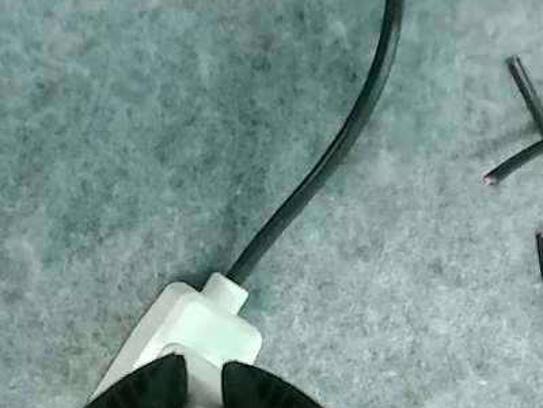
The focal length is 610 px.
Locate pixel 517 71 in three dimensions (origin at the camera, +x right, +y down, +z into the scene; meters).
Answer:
(0.066, -0.035, 0.171)

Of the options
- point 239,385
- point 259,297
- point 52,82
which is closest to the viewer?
point 239,385

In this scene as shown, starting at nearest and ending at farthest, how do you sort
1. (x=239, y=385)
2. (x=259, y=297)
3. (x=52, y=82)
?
(x=239, y=385)
(x=52, y=82)
(x=259, y=297)

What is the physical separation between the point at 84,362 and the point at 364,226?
3.13 inches

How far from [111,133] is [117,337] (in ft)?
0.16

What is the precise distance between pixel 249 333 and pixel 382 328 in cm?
4.0

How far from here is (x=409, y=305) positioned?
0.17 metres

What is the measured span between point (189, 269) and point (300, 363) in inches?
1.64

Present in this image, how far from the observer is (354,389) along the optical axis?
0.562 feet

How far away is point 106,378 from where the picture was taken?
0.485ft

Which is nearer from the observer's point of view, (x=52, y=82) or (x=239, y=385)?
(x=239, y=385)

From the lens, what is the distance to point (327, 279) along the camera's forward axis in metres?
0.16

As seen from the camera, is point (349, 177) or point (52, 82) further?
point (349, 177)

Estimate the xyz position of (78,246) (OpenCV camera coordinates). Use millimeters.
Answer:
(-45, 10, 142)

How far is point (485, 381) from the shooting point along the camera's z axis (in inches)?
7.32

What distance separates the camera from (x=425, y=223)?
16.9cm

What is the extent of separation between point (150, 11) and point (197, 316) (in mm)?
71

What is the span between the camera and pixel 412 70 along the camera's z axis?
160mm

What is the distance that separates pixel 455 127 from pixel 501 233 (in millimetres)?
35

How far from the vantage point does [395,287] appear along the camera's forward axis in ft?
0.56

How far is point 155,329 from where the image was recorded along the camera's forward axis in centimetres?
14.8

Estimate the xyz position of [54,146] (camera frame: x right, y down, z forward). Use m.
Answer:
(-0.048, -0.013, 0.137)

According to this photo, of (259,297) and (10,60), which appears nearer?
(10,60)
